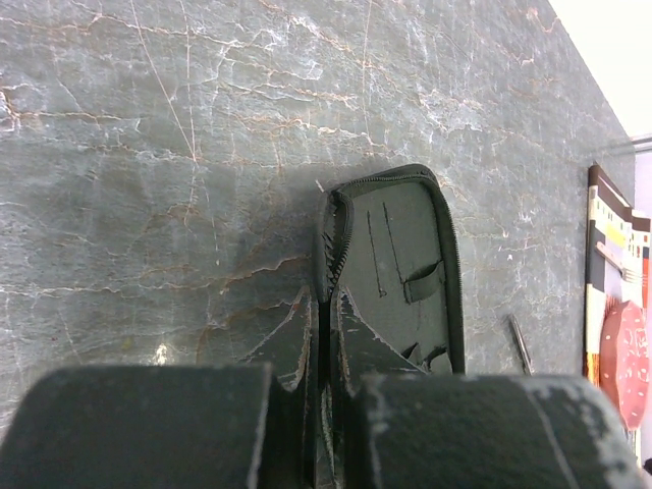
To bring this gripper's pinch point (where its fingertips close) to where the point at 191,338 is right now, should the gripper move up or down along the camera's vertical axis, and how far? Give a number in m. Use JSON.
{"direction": "down", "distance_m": 0.025}

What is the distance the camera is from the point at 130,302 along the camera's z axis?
0.169 m

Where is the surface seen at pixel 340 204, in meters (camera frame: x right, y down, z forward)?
(0.005, -0.022, 0.215)

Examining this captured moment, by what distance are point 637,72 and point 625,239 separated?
0.903 feet

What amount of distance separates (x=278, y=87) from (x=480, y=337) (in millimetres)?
274

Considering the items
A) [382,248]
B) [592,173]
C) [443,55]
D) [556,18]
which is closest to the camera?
[382,248]

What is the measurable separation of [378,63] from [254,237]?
162mm

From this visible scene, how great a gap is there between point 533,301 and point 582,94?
34.9cm

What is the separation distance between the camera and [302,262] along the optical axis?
0.231m

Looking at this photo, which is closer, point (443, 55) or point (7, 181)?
point (7, 181)

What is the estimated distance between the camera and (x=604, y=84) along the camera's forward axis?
654 millimetres

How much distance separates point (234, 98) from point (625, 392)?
0.680 meters

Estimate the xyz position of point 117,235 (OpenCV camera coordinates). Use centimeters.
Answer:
(-9.0, -0.4, 16.7)

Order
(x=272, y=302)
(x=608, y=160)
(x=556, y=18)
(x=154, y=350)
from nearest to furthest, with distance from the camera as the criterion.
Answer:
(x=154, y=350), (x=272, y=302), (x=556, y=18), (x=608, y=160)

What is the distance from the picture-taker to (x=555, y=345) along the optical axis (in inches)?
18.69

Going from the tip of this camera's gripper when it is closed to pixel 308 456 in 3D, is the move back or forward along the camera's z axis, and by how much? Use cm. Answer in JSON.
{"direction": "back", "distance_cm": 8.5}

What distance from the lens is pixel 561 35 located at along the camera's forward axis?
1.748ft

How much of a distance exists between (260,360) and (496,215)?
0.357 meters

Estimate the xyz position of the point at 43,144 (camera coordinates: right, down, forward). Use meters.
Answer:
(-0.111, -0.039, 0.151)

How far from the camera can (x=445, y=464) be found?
29 millimetres

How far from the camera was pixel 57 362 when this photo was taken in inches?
5.95

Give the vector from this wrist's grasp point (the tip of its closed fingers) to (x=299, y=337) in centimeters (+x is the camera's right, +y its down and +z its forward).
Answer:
(-0.6, 0.4, -5.3)

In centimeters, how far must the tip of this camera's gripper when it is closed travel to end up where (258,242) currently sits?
7.6

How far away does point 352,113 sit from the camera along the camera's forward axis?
262mm

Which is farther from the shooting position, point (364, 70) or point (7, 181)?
point (364, 70)

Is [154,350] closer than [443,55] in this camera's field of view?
Yes

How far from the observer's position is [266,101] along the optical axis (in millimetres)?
218
